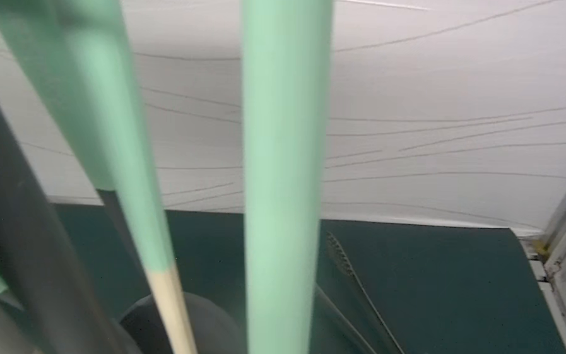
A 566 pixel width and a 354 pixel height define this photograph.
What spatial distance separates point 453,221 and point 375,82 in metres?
0.22

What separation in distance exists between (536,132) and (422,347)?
24.2cm

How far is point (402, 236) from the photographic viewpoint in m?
0.55

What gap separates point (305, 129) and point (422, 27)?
393 millimetres

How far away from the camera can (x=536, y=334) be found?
0.46 metres

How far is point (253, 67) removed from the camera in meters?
0.05

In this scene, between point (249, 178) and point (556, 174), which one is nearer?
point (249, 178)

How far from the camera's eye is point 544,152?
0.47 meters

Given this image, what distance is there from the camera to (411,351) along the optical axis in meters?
0.44

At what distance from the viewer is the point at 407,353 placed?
44.2 cm

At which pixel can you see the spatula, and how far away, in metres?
(283, 142), 0.050 metres

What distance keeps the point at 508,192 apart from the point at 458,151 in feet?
0.29

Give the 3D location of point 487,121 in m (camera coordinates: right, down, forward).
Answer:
(0.214, -0.054, 0.456)

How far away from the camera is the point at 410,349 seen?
1.455 ft

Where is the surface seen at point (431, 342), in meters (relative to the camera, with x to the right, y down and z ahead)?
(0.155, 0.162, 0.451)

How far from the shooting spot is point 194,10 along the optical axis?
40.4 cm
